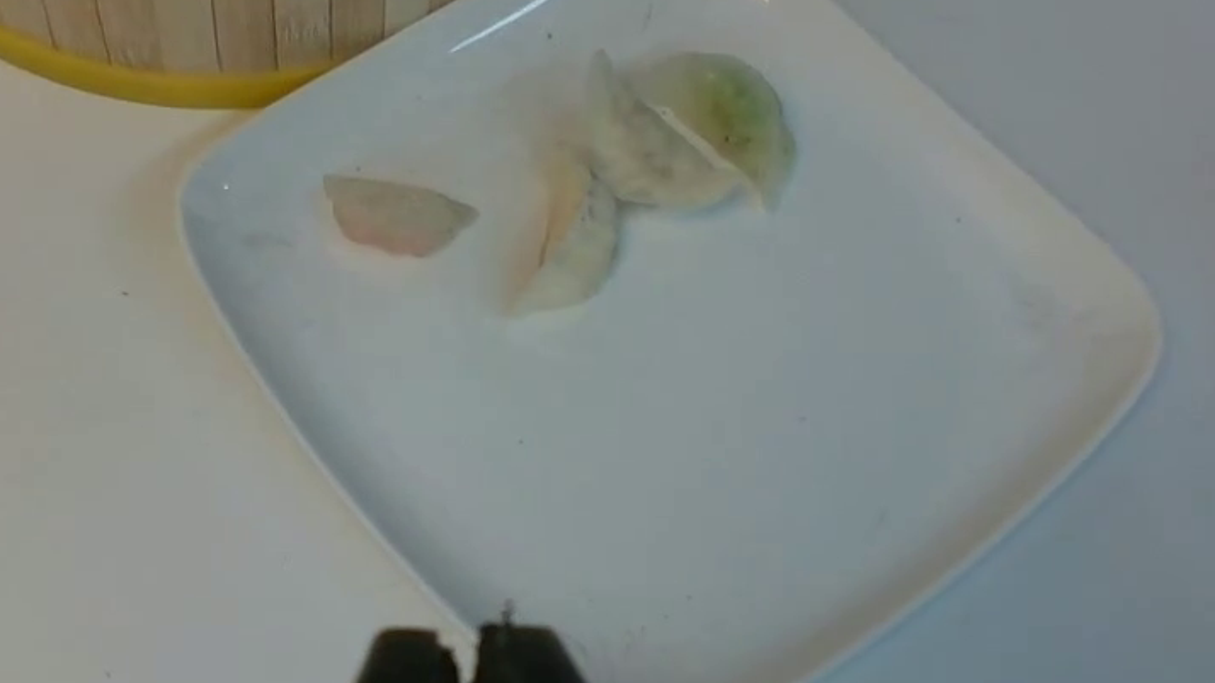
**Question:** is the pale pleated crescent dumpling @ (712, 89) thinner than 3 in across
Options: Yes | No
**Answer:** Yes

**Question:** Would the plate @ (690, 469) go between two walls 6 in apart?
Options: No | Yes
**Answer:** No

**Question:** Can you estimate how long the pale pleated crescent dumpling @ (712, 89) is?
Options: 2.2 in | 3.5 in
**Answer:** 2.2 in

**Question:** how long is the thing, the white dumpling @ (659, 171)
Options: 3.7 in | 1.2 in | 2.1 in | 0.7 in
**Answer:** 2.1 in

